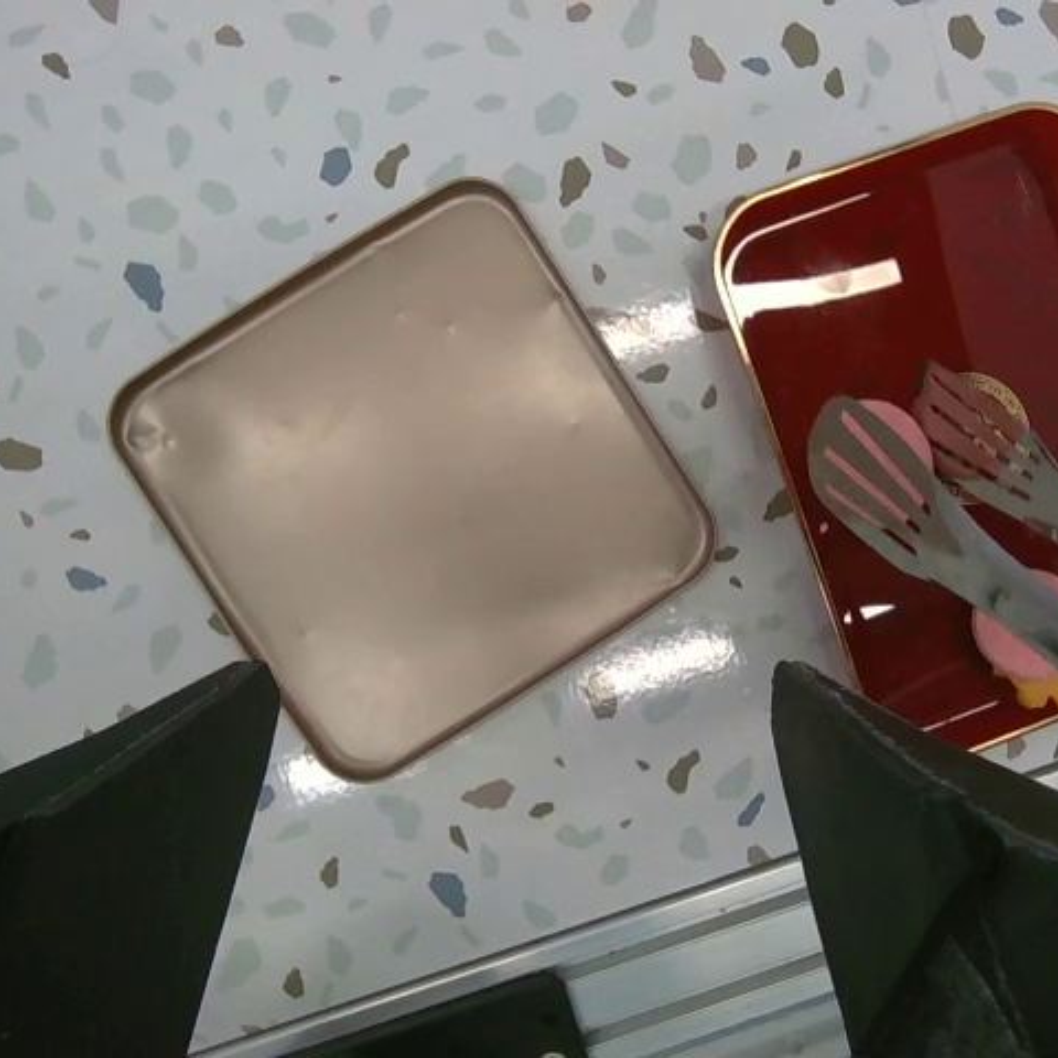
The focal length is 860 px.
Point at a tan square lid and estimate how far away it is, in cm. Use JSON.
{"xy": [413, 479], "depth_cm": 34.4}
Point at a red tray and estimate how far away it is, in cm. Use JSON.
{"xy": [966, 247], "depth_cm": 35.6}
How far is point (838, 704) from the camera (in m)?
0.117
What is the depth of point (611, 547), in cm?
35.0
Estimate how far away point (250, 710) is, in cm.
13.5
